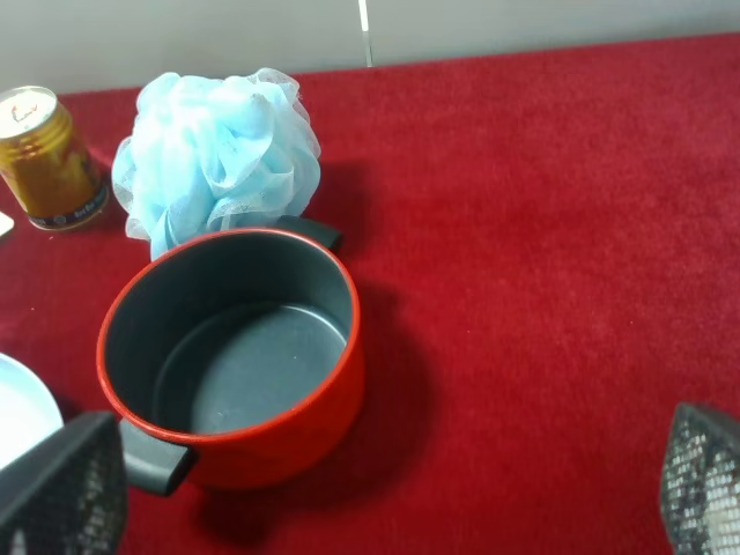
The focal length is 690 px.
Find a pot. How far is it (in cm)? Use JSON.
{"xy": [302, 438], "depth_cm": 36.5}
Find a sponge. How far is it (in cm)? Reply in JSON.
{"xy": [214, 157], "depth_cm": 44.0}
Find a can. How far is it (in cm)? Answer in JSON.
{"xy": [50, 157], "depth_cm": 50.4}
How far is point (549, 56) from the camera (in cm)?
63.2
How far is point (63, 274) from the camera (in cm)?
51.9
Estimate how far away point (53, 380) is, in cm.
45.8
